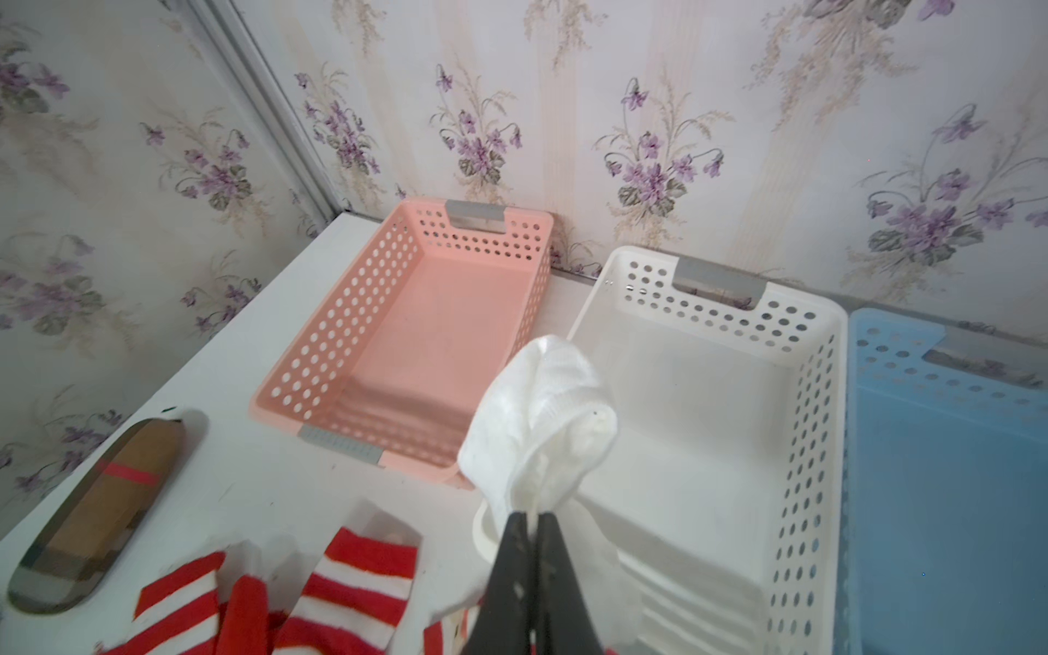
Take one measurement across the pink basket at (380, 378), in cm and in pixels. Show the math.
True size ≈ 29.5 cm
Edges: (351, 453), (468, 202)
Size in pixels = √((468 − 351)² + (453 − 202)²) = 277 px
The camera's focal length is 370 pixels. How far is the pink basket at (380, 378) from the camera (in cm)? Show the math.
Depth = focal length × true size ÷ size in pixels = 370 × 29.5 ÷ 277 = 39.4 cm
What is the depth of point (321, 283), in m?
0.530
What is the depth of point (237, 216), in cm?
54.2
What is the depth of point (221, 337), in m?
0.489
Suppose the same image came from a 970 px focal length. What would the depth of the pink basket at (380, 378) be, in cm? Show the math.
Depth = focal length × true size ÷ size in pixels = 970 × 29.5 ÷ 277 = 103.3 cm
